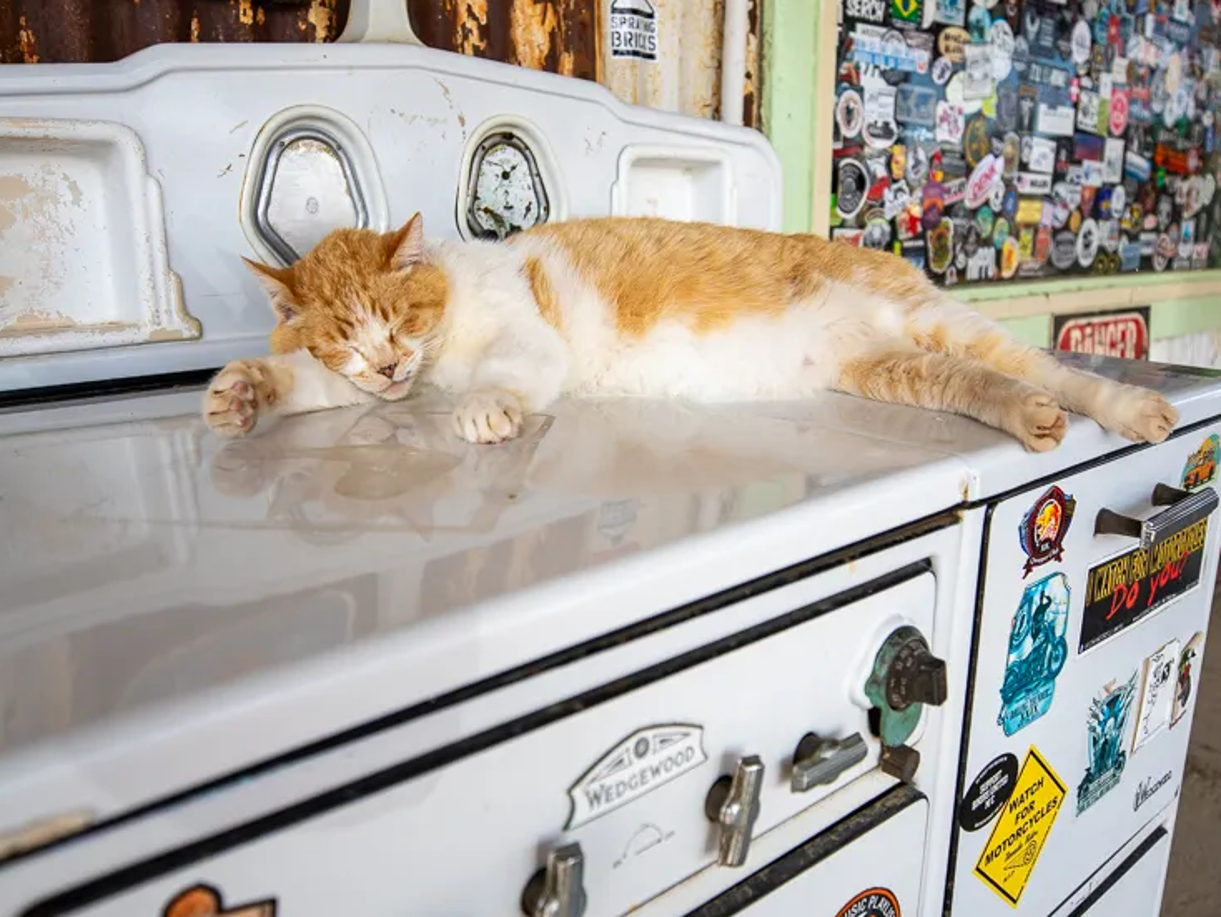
Q: What is the maximum extent of the orange and white cat near column 644, row 328? No need to be exact. Tell me briefly.
A: I make the orange and white cat near column 644, row 328 about 716 millimeters.
Q: What's the camera's distance to the orange and white cat near column 644, row 328? No need to be exact. Tell me briefly.
A: 961 millimeters.
